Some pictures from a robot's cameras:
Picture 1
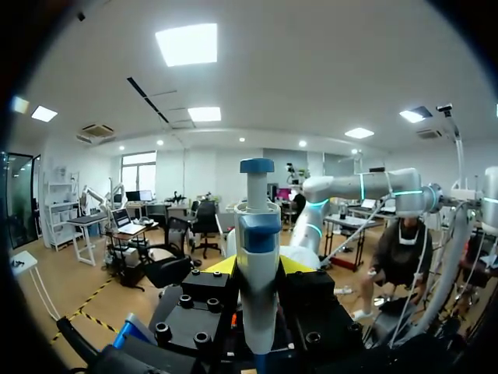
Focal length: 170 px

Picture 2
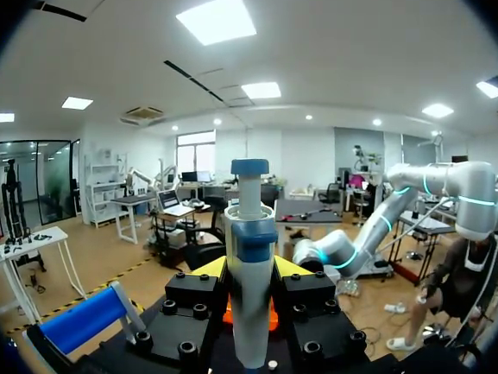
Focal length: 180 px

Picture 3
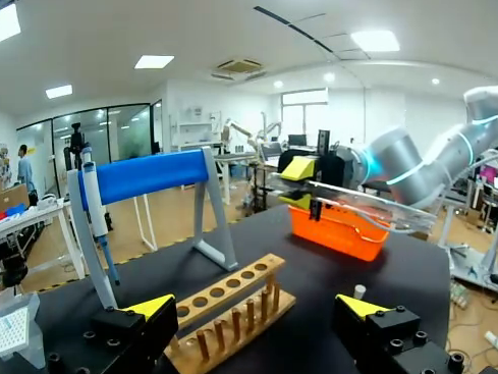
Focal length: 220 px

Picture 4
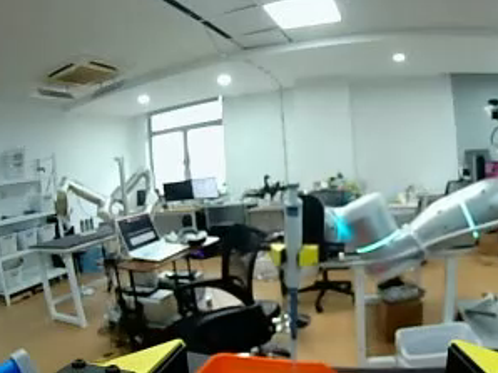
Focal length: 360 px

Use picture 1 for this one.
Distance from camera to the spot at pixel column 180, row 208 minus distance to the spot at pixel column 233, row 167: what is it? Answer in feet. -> -6ft
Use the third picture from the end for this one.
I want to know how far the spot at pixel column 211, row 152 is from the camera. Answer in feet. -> 19ft
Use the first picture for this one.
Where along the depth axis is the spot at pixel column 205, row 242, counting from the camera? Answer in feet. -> 10ft
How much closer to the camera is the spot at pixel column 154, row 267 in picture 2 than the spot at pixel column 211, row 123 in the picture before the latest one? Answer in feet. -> 10ft
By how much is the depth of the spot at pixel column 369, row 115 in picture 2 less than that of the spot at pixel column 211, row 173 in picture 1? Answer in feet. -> 6ft
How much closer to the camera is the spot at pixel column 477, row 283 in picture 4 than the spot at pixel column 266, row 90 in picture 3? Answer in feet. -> 10ft
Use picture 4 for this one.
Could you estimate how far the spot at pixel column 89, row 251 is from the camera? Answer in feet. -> 16ft
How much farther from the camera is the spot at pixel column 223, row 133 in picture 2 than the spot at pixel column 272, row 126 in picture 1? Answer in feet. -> 6ft
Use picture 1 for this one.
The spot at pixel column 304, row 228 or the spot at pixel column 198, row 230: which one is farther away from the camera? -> the spot at pixel column 198, row 230
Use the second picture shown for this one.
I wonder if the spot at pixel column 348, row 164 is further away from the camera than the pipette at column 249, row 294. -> yes
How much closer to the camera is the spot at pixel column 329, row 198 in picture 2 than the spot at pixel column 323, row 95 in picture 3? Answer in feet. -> 3ft
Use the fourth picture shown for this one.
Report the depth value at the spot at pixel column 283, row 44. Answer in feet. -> 12ft
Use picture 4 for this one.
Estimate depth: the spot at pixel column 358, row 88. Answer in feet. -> 17ft
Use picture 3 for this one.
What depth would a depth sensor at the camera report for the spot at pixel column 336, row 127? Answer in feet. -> 17ft
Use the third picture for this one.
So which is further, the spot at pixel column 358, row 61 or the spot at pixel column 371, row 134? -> the spot at pixel column 371, row 134
